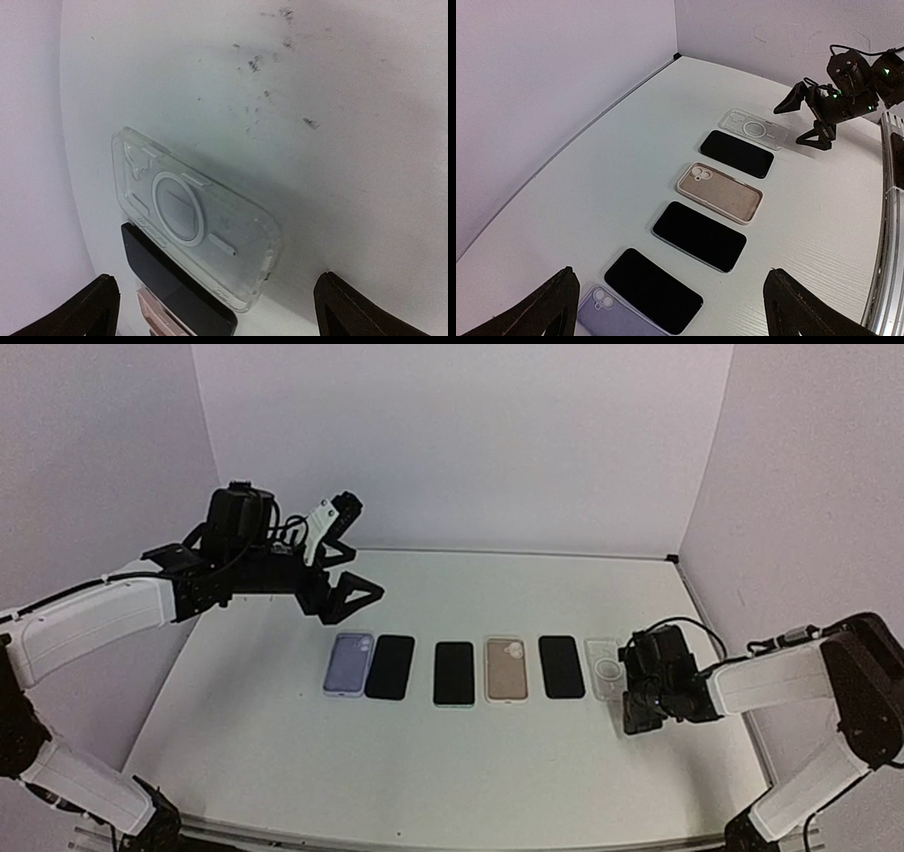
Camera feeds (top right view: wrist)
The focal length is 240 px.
how do i move the hand so it points straight at the lavender case @ column 606, row 315, left/right and up/down Answer: left: 3.9 inches and down: 9.6 inches
What's the distance between the gripper's fingertips and the beige case @ column 720, row 192? Answer: 13.5 inches
Along the approach vector, what's the offset from the TCP to the lavender case @ column 606, row 315? Answer: 4.4 inches
